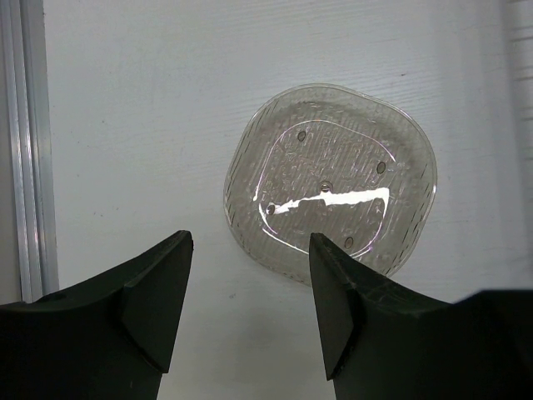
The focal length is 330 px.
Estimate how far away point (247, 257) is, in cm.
26.1
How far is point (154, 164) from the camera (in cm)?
27.5
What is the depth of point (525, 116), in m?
0.238
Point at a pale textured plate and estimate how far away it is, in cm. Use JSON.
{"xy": [331, 162], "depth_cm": 25.2}
